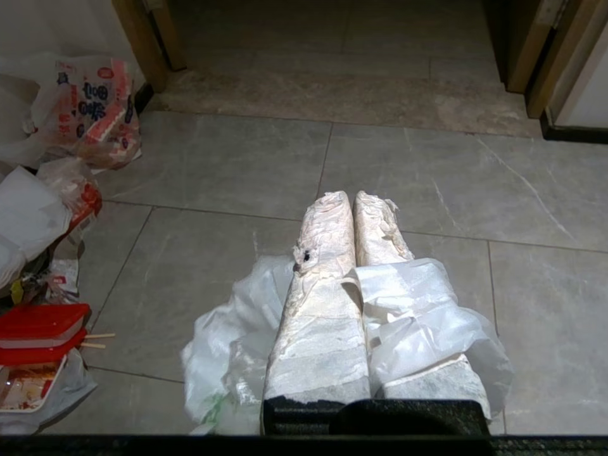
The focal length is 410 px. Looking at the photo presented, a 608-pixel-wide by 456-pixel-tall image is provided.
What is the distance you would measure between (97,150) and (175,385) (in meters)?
0.634

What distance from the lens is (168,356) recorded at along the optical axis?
2.615 feet

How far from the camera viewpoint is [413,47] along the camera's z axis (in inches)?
54.66

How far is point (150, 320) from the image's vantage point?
2.777 ft

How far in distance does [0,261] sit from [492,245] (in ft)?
3.329

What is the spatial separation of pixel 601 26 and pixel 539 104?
0.257m

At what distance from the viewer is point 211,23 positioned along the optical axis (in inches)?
61.92

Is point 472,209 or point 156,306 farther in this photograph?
point 472,209

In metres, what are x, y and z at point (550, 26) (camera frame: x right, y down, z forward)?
(0.633, -0.518, 1.034)

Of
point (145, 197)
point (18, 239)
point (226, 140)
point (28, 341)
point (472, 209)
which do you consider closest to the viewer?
point (28, 341)

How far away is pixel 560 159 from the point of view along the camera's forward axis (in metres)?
1.035

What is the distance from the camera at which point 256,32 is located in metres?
1.512

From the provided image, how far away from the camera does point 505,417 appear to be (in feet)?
2.287

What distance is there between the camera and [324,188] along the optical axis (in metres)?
1.046

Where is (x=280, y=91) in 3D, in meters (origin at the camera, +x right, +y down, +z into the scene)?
(-0.074, -0.426, 1.286)

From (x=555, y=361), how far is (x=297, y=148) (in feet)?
2.532

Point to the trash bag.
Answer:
(422, 316)

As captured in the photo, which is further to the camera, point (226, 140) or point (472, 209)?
point (226, 140)
